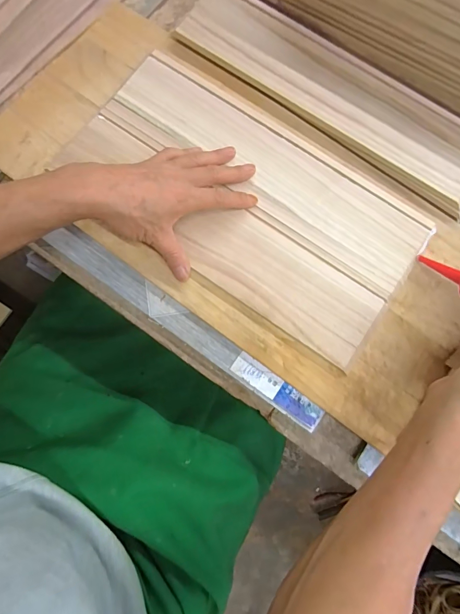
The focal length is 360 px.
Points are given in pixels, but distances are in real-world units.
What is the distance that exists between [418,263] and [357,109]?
7.51 inches

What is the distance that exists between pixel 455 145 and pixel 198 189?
291 mm

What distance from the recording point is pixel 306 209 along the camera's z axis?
0.390 metres

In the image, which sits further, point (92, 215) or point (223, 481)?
point (223, 481)

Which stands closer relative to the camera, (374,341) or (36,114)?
(374,341)

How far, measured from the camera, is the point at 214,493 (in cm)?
36.7

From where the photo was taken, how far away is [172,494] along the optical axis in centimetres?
35.1

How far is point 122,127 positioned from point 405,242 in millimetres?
335

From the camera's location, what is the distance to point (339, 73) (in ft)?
1.372

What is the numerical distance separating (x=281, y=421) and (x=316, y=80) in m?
0.389

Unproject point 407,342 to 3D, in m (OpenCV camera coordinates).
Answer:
(0.180, 0.037, 0.364)

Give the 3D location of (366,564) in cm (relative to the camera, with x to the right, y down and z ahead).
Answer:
(8.7, 16.4, 22.6)

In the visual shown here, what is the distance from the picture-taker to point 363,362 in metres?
0.361

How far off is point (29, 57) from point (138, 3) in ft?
0.519

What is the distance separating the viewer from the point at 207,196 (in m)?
0.355

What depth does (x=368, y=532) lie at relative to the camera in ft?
0.774

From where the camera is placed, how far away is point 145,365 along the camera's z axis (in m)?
0.477

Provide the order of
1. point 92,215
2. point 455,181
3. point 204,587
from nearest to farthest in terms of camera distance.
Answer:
point 92,215 → point 204,587 → point 455,181

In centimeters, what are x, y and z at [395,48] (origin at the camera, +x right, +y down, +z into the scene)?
(19.8, -30.9, 43.2)

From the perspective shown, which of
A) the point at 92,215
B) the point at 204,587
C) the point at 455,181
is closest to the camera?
the point at 92,215

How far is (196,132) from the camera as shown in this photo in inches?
15.85

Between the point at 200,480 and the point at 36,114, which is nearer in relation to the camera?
the point at 200,480

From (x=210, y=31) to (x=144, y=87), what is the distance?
106 mm
